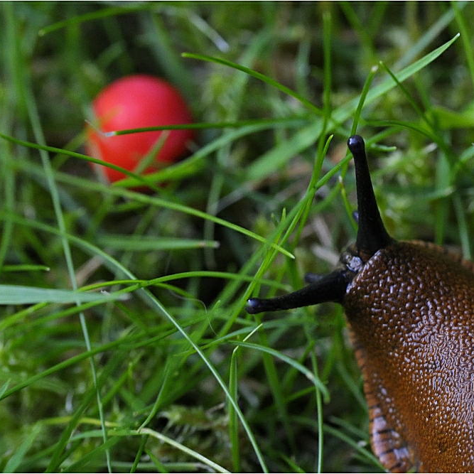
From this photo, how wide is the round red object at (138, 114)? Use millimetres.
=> 11 millimetres
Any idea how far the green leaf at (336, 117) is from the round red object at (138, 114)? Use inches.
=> 0.9 inches
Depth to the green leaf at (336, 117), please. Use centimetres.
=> 8.7 centimetres
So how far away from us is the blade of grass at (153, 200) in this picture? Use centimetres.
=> 8.5 centimetres
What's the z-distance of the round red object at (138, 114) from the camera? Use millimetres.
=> 95 millimetres
